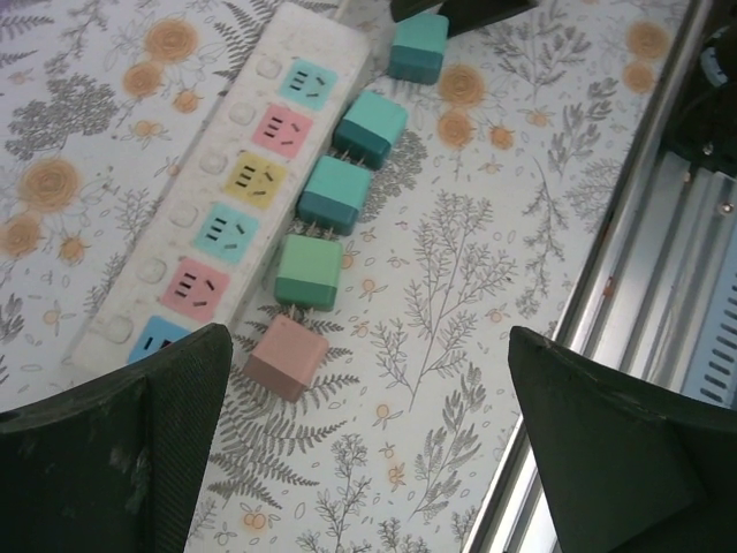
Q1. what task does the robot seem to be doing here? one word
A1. plugging

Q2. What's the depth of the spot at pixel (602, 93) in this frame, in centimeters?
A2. roughly 38.2 cm

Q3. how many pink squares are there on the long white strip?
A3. two pink squares

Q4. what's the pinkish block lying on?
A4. it's lying on a white surface with a floral and leaf pattern.

